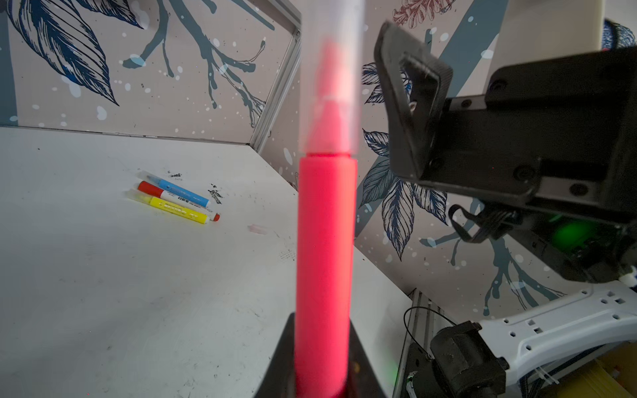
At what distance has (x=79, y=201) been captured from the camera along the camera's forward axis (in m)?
0.332

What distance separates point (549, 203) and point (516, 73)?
6.5cm

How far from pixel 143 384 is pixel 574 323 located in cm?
51.2

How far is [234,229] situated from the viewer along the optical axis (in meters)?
0.455

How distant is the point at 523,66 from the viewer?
4.62 inches

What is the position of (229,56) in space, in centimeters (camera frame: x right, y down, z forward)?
(-24.5, -35.7, 62.2)

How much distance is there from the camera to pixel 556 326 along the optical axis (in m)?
0.294

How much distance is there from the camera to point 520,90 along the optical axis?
0.381 feet

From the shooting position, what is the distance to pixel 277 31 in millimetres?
679

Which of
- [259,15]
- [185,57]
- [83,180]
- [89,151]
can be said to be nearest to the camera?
[83,180]

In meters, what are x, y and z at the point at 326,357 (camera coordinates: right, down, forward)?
(0.002, 0.037, 0.055)

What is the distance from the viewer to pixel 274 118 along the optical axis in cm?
83.3

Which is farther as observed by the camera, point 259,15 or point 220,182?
point 259,15

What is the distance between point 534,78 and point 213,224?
463 millimetres

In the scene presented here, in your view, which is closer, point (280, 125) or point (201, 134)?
point (201, 134)

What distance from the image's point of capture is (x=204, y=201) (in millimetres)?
454

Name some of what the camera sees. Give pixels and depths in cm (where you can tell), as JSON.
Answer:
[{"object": "neon pink pen", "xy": [325, 258]}, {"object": "translucent pen cap", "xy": [331, 86]}, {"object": "small pale tube", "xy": [256, 229], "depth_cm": 49.2}]

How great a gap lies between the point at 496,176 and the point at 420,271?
1.994 ft
